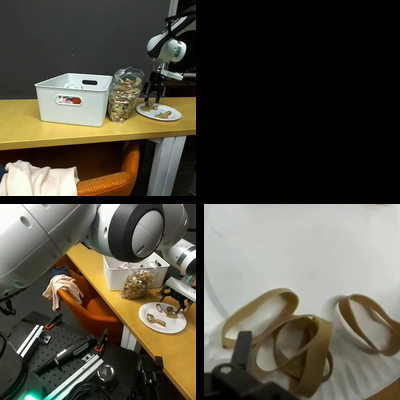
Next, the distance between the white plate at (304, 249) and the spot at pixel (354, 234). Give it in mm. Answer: 35 mm
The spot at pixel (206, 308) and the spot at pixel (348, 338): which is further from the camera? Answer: the spot at pixel (348, 338)
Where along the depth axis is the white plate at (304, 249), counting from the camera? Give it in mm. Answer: 188 mm
